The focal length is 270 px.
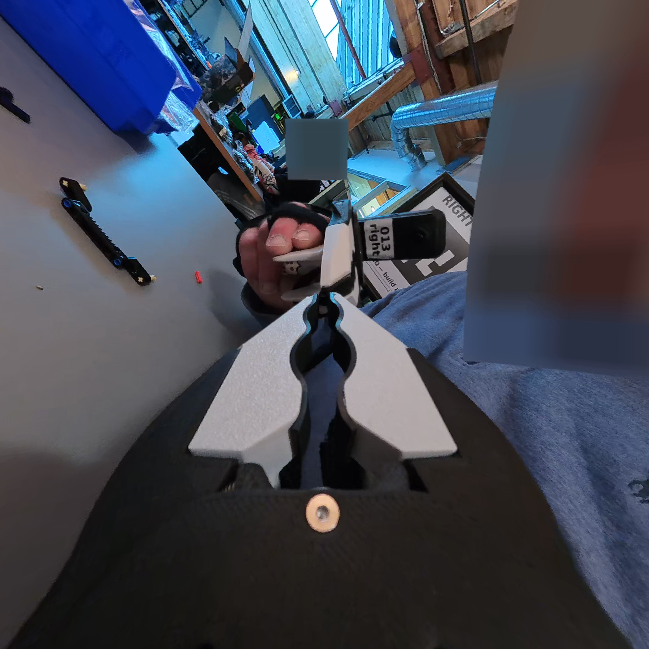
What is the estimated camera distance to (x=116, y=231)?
22.4 cm

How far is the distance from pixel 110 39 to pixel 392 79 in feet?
13.926

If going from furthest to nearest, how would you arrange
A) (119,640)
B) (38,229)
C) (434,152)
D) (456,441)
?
(434,152)
(38,229)
(456,441)
(119,640)

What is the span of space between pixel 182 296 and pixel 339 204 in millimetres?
164

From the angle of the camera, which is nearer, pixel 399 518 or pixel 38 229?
pixel 399 518

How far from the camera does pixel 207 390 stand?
7.9 centimetres

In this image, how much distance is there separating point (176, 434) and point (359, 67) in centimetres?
664.2

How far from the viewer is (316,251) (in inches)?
7.38

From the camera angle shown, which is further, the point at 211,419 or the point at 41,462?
the point at 41,462

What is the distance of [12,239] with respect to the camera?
0.146 meters

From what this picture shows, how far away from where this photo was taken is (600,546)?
0.142m

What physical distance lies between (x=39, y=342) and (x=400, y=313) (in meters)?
0.326

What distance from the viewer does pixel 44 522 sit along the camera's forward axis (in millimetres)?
97

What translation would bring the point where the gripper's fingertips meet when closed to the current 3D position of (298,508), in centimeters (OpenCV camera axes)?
(-0.5, 4.9, -10.2)

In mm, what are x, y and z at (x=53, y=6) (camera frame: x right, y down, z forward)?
(-255, -299, 256)

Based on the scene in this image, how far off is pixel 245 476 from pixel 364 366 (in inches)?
1.80

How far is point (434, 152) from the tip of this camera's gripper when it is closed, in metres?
4.974

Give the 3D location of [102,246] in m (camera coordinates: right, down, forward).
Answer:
(-0.159, -0.055, 0.195)

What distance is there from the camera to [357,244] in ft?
0.809

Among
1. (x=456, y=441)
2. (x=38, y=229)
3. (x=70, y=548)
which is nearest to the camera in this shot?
(x=456, y=441)

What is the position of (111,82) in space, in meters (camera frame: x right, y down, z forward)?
(-0.229, -0.260, 0.293)

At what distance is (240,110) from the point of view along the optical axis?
2.422 metres

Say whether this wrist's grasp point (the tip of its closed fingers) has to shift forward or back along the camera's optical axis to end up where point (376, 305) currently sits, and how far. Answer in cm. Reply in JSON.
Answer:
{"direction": "forward", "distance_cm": 29.8}

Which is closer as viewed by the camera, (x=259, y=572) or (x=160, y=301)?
(x=259, y=572)

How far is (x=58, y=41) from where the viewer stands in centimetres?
27.1

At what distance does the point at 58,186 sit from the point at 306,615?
0.932 ft

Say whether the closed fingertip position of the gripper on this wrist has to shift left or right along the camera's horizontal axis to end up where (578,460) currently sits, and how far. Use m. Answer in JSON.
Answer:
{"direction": "right", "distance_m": 0.157}
